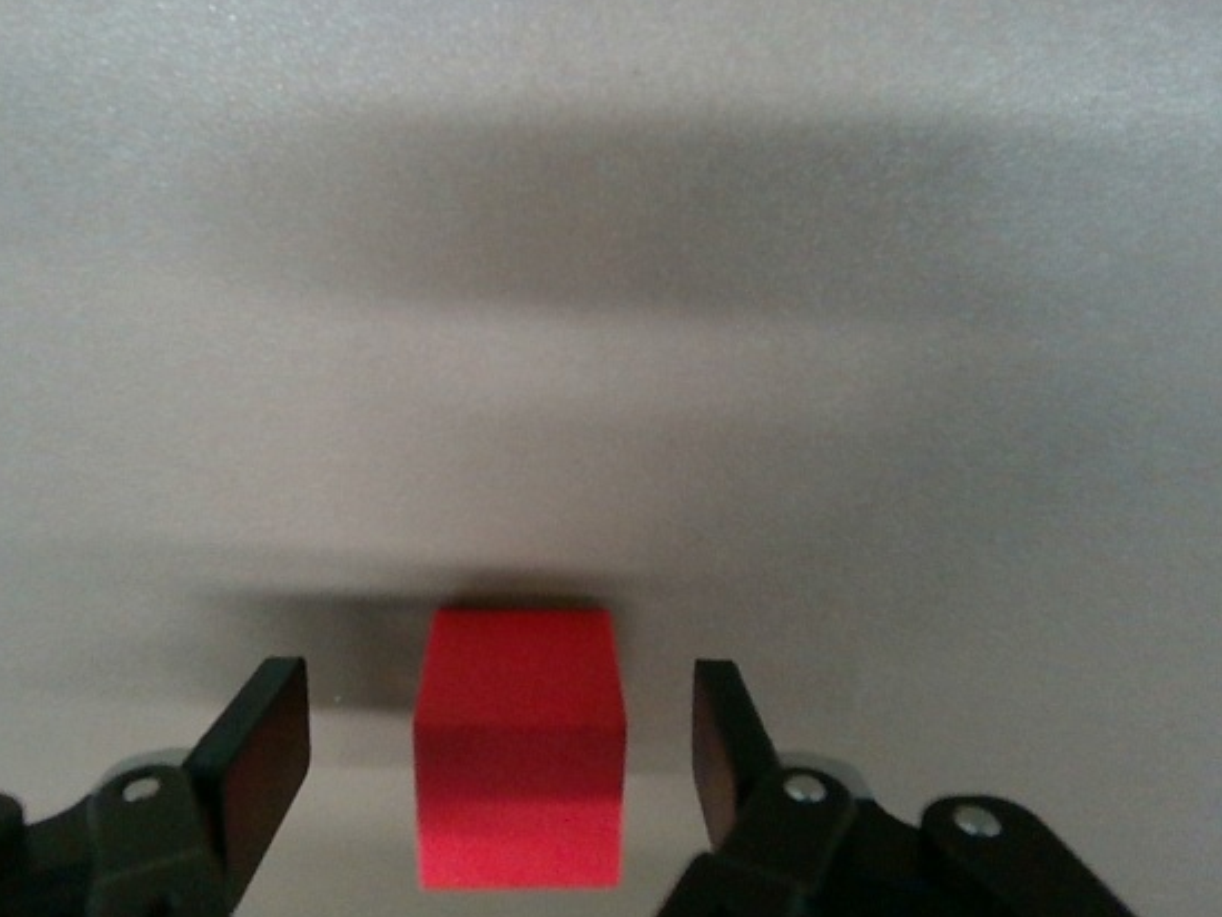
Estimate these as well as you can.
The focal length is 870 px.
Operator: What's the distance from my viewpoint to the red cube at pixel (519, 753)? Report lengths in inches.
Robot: 5.3 inches
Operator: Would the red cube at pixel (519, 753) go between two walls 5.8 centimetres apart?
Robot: yes
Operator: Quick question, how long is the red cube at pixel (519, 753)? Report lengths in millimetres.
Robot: 46 millimetres
